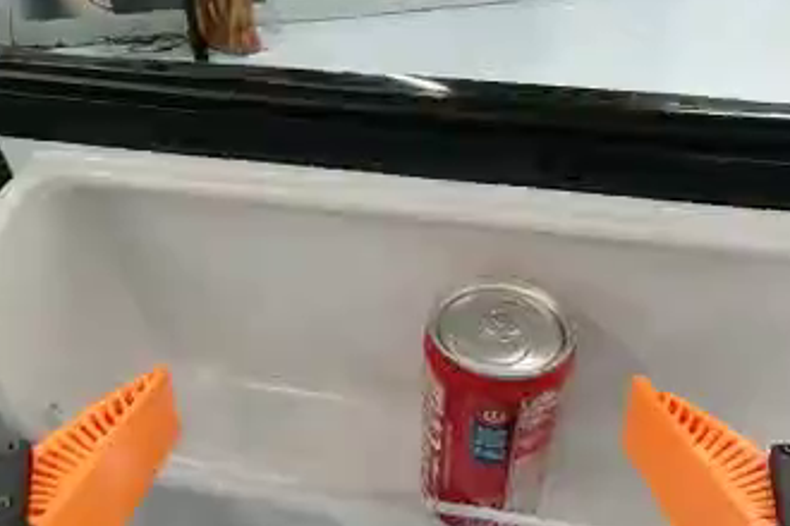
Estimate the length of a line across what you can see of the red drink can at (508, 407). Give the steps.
Physical size ≈ 4.9 cm
Edge pixels: (426, 406), (557, 409)
Apparent size = √((557 - 426)² + (409 - 406)²) = 131 px
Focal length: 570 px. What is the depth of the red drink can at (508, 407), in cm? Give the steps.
Distance from the camera = focal length × physical size / apparent size = 570 × 4.9 / 131 = 21.3 cm
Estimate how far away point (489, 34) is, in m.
3.31
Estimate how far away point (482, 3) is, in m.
3.91
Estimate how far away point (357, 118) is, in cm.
20.9
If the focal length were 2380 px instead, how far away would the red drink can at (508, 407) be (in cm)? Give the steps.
Distance from the camera = focal length × physical size / apparent size = 2380 × 4.9 / 131 = 89.0 cm
